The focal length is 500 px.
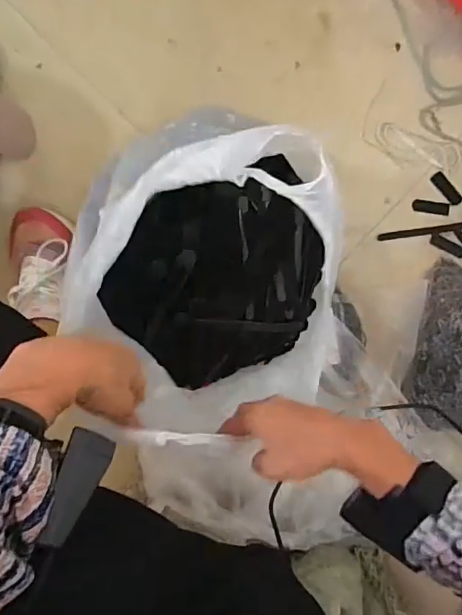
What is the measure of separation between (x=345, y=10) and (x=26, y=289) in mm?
569

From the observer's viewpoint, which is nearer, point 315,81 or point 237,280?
point 237,280

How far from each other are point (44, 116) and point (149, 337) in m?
0.35

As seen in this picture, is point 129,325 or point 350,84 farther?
point 350,84

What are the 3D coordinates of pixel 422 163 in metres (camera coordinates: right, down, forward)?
(0.273, -0.205, 0.714)

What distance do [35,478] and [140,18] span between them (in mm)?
638

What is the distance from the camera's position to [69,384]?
305 millimetres

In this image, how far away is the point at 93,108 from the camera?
679 mm

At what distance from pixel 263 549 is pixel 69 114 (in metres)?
0.60

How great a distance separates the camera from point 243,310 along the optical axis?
1.766 ft

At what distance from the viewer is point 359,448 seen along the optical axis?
0.36 m

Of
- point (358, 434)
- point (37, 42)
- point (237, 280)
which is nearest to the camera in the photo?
point (358, 434)

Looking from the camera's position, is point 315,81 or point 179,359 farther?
point 315,81

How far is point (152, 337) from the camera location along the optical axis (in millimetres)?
544

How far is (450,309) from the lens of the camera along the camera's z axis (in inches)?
25.78

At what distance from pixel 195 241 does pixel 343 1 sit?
1.475ft

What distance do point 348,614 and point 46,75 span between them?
29.19 inches

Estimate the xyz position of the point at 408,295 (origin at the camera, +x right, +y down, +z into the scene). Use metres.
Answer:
(0.241, -0.016, 0.674)

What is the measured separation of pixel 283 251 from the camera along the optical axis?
52.7cm

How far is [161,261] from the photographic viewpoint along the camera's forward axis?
512 mm

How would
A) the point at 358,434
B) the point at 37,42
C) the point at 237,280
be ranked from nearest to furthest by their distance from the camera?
the point at 358,434 → the point at 237,280 → the point at 37,42

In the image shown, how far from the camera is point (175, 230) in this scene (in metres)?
0.50

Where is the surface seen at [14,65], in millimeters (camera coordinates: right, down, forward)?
(-281, -314, 658)
